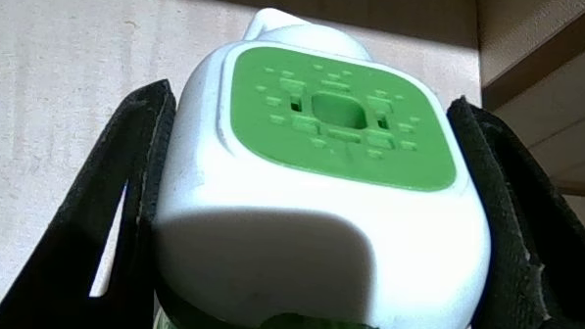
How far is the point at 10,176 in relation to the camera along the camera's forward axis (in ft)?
0.717

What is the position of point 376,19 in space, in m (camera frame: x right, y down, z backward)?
(0.037, -0.065, -0.283)

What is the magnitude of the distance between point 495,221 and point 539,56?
188mm

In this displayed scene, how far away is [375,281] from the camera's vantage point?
0.257 ft

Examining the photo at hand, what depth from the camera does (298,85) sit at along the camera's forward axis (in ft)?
0.305

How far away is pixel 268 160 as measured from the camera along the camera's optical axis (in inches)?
3.16

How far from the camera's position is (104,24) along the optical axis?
247 mm

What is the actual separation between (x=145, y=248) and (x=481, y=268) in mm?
44

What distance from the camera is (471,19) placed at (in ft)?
0.976

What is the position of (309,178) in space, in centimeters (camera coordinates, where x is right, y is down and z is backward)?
(0.2, 0.2, -8.0)

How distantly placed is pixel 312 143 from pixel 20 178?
0.551 feet

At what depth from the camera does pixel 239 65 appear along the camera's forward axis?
9.2 centimetres

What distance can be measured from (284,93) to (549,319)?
0.146ft

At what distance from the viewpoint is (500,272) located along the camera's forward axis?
8.5 centimetres

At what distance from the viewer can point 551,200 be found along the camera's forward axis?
90 millimetres

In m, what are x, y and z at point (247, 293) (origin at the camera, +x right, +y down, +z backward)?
(-0.006, 0.016, -0.079)

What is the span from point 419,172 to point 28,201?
172 mm
